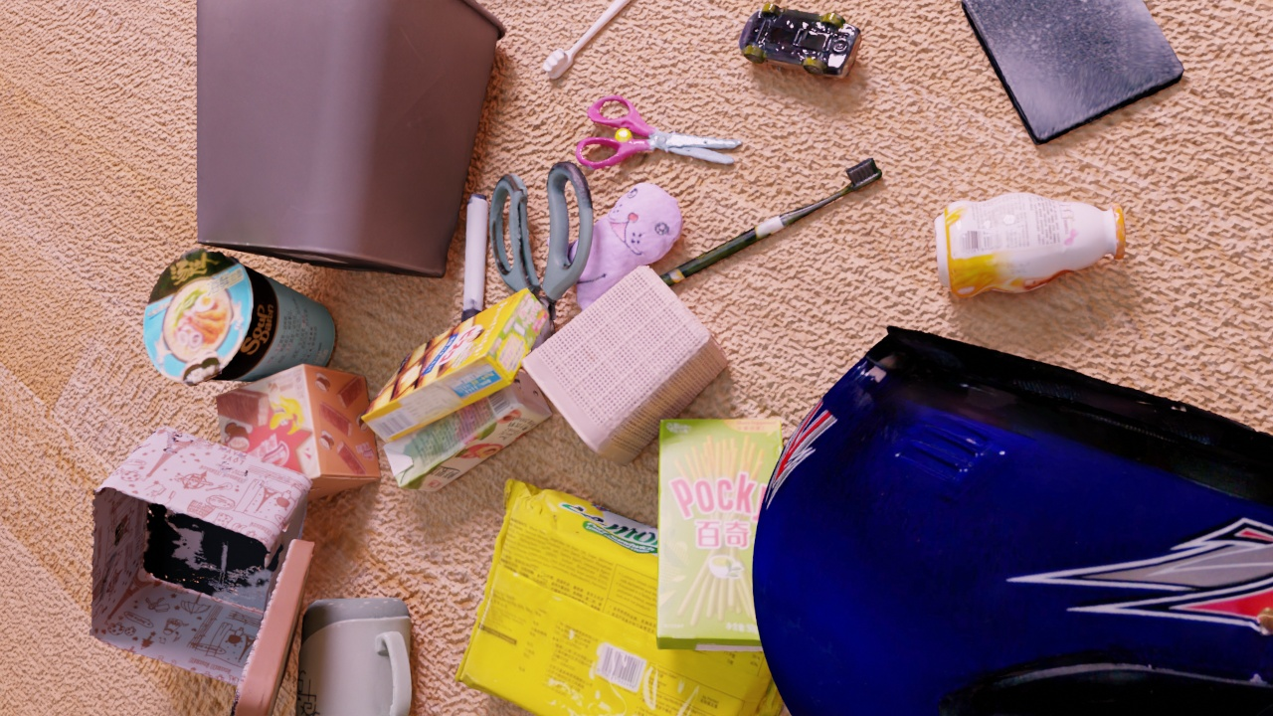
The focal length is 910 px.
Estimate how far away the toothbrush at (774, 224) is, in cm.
66.7
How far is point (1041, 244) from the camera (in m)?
0.544
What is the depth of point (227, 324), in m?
0.707
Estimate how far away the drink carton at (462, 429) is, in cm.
71.1
